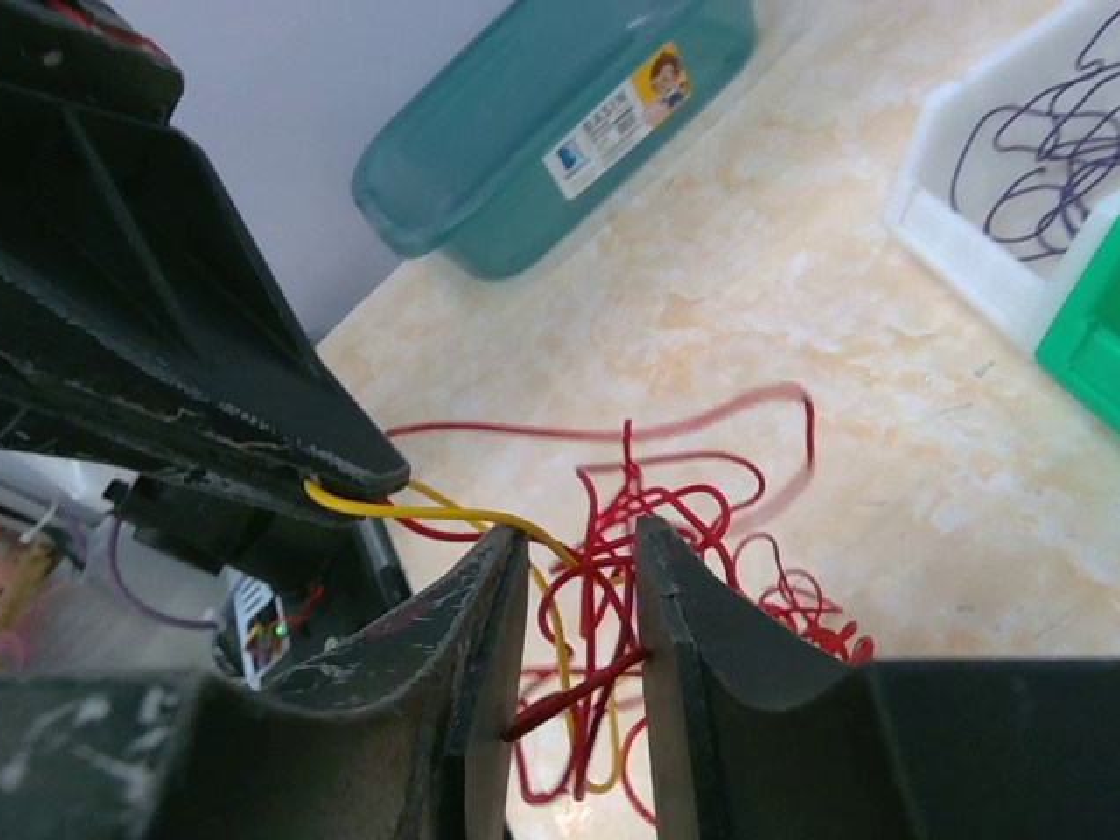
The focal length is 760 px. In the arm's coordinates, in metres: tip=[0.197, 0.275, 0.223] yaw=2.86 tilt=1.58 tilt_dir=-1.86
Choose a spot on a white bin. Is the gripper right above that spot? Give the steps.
White bin: pixel (1064, 70)
Going straight down, the gripper lands at: (857, 790)
Offset right in the picture ≈ 0.177 m
Offset up in the picture ≈ 0.263 m
Picture right, in the arm's axes = (cos(yaw), sin(yaw)) = (cos(2.86), sin(2.86)) = (-0.961, 0.278)
Picture up, in the arm's axes = (-sin(yaw), cos(yaw)) = (-0.278, -0.961)
Move = offset right * picture right + offset up * picture up = 0.177 * (-0.961, 0.278) + 0.263 * (-0.278, -0.961) = (-0.243, -0.204) m
New position = tip + move = (0.197, 0.275) + (-0.243, -0.204) = (-0.046, 0.071) m
Length of the move = sqrt((-0.243)^2 + (-0.204)^2) = 0.317 m
Lined up (within 0.02 m)? 0.317 >= 0.02, so no
